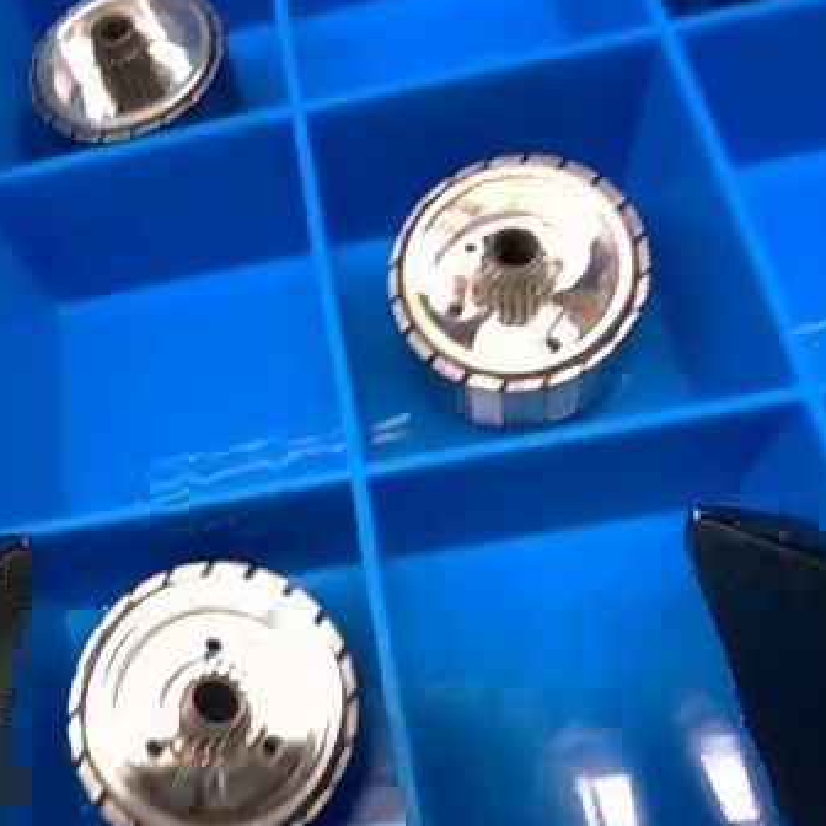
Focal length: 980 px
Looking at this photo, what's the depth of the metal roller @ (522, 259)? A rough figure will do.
0.15 metres.

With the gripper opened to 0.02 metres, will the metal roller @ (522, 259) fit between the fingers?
No.

